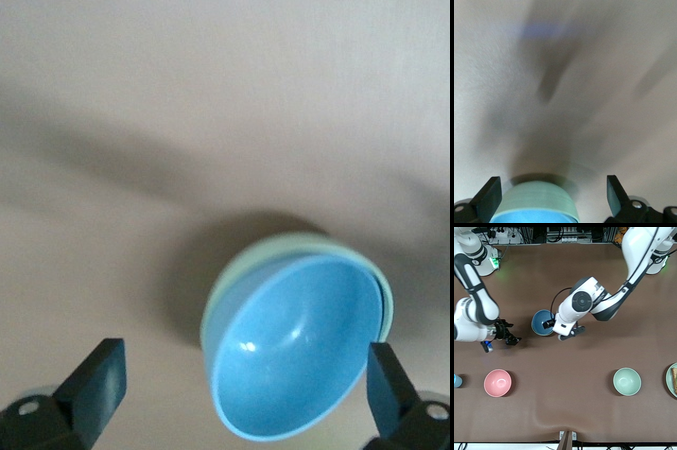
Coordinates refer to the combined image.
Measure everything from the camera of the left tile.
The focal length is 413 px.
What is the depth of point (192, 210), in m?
0.284
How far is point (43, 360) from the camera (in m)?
0.315
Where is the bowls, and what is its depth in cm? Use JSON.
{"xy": [290, 342], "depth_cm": 32.8}
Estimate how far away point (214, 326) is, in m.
0.260
